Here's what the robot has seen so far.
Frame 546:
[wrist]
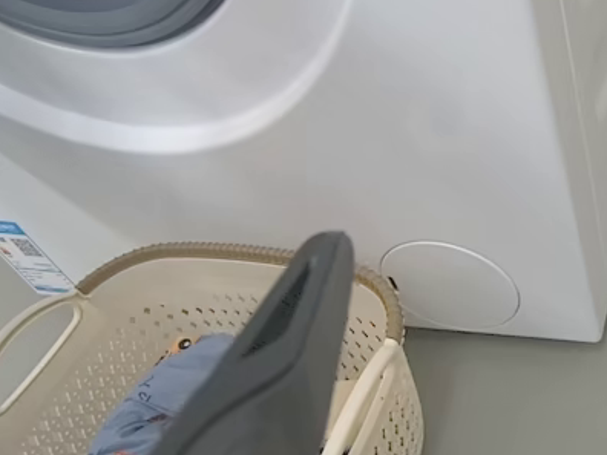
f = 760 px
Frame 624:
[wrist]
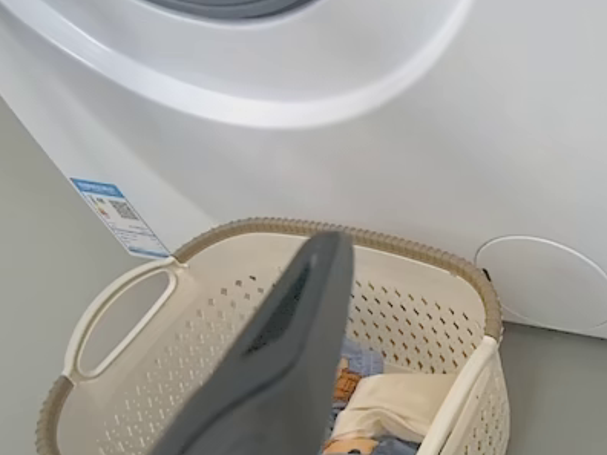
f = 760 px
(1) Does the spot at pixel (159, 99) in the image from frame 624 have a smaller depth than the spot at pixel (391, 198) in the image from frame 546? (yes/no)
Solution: no
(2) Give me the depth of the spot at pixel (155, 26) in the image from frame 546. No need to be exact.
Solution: 482 mm
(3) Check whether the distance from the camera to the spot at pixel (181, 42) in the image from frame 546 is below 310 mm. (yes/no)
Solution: no
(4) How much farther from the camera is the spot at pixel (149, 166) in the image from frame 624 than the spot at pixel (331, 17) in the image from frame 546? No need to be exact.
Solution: 236 mm
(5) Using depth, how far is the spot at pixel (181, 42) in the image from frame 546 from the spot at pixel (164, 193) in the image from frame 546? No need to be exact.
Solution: 134 mm
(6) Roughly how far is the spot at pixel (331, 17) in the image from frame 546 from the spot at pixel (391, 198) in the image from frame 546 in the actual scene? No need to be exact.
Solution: 129 mm
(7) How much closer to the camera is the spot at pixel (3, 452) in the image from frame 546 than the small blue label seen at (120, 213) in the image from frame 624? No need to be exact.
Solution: 177 mm
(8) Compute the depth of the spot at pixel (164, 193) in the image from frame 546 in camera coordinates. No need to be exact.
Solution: 584 mm
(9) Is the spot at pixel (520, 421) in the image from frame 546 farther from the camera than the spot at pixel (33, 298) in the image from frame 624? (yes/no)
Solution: no
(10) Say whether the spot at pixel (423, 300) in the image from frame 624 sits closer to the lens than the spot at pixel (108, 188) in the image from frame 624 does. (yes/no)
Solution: yes
